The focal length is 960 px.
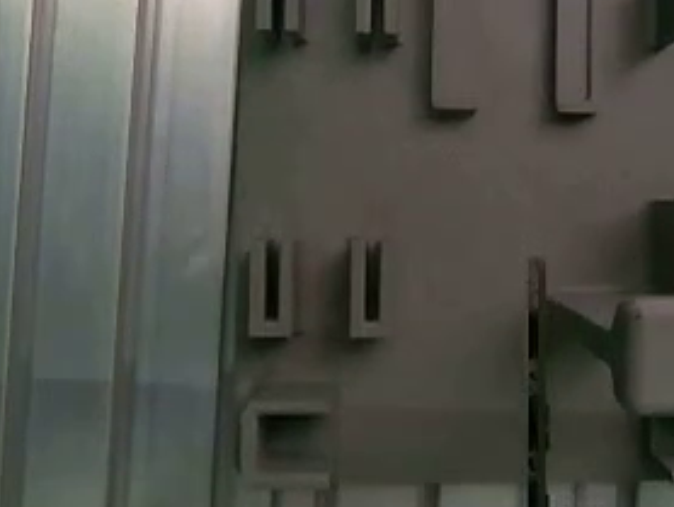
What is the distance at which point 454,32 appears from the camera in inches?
13.93

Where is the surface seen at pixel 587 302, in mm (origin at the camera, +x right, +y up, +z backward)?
(86, -17, -320)

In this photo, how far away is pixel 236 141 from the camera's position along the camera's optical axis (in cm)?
37.3

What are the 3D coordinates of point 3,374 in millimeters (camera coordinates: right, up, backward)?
(-124, -45, -387)

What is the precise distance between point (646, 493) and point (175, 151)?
227mm

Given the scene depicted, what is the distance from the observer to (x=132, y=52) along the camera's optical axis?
0.377 meters

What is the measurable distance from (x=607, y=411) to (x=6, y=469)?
0.755ft

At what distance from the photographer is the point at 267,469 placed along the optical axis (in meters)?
0.341

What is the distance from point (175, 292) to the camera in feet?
1.250

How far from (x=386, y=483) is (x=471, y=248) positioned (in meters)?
0.096

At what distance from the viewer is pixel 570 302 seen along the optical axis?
32.6cm

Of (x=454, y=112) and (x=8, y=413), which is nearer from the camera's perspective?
(x=454, y=112)

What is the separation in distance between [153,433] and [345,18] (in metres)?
0.174

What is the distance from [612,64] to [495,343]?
117mm

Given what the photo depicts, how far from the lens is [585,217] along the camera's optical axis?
0.363 m

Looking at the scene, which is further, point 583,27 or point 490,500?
point 490,500

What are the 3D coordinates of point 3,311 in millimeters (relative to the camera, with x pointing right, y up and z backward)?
(-124, -21, -385)

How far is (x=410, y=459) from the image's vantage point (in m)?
0.372

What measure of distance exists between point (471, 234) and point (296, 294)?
0.230 ft

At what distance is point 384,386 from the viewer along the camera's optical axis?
371 mm

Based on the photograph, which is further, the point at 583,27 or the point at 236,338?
the point at 236,338
